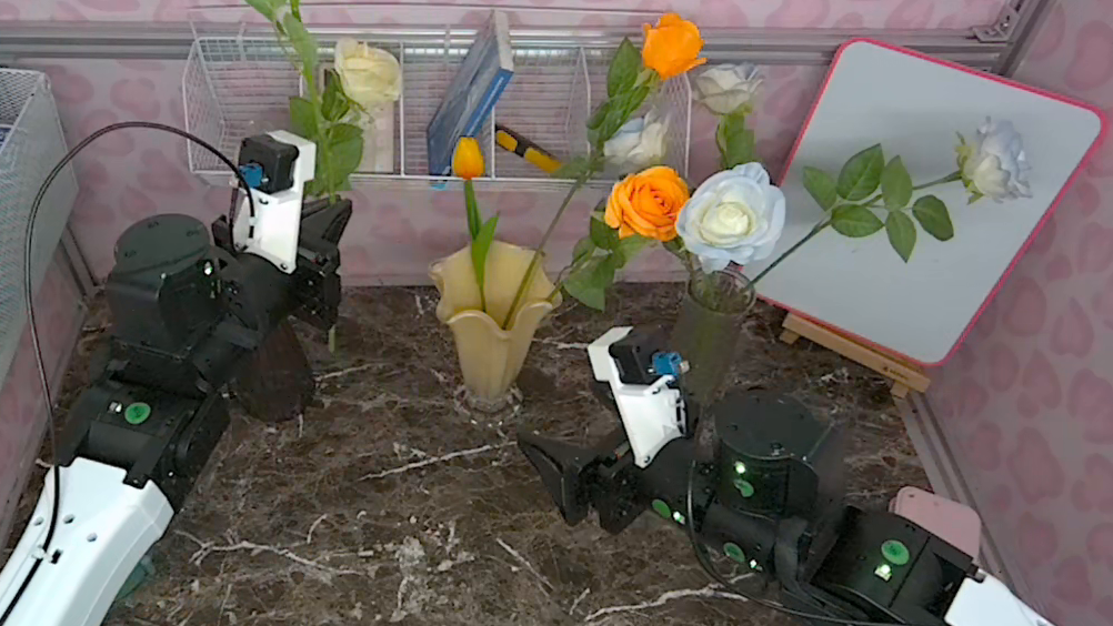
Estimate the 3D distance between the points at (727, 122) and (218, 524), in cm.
73.9
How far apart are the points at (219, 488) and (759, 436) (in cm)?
70.9
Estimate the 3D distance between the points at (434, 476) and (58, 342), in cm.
60.4
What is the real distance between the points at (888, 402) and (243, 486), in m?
0.839
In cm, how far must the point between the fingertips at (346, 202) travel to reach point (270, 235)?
10.6
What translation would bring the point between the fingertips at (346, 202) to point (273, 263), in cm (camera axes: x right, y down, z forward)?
-4.2, 5.8, -8.1
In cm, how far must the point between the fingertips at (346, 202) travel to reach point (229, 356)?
18.0
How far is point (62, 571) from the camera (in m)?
0.451
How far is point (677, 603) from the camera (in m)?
0.933
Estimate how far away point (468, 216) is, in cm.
93.2
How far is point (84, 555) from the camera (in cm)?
45.6
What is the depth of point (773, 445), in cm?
47.8
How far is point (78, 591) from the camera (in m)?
0.448
